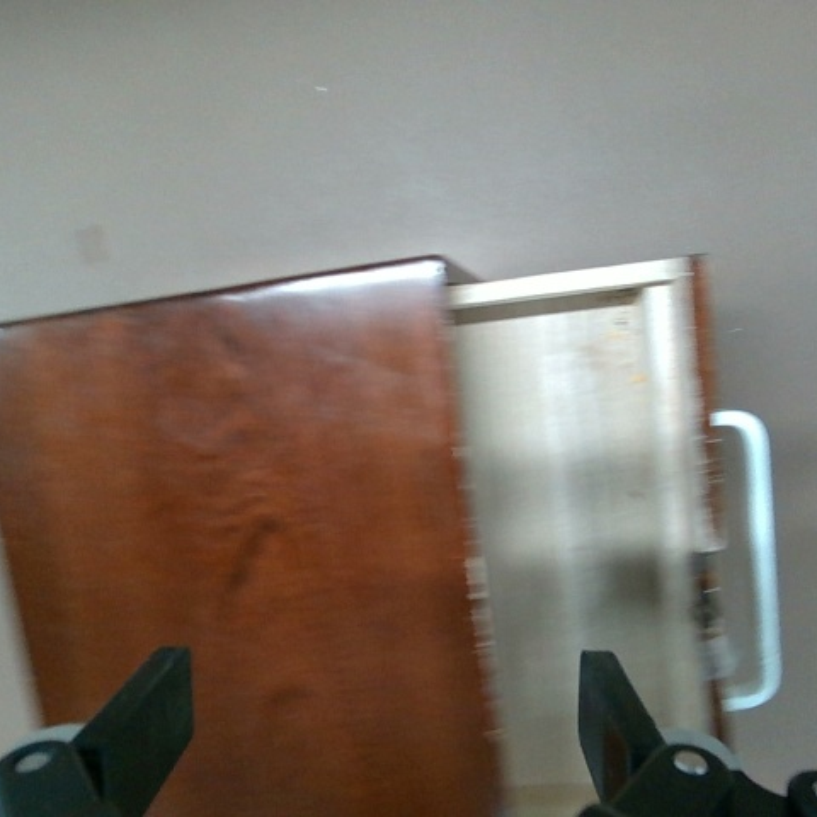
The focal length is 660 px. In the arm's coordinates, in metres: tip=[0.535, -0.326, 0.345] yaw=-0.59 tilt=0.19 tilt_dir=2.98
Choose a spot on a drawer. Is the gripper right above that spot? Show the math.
Drawer: at (577, 511)
Where the gripper would land: (459, 498)
Offset right in the image: about 0.058 m
Offset up in the image: about -0.033 m
Image right, in the arm's axes = (cos(yaw), sin(yaw)) = (cos(-0.59), sin(-0.59)) = (0.831, -0.556)
Image up, in the arm's axes = (-sin(yaw), cos(yaw)) = (0.556, 0.831)
Move = offset right * image right + offset up * image up = 0.058 * (0.831, -0.556) + (-0.033) * (0.556, 0.831) = (0.030, -0.060) m
Target = tip + move = (0.535, -0.326) + (0.030, -0.060) = (0.565, -0.386) m
Length of the move = sqrt(0.030^2 + (-0.060)^2) = 0.067 m
Lined up (within 0.02 m)? 0.067 >= 0.02, so no
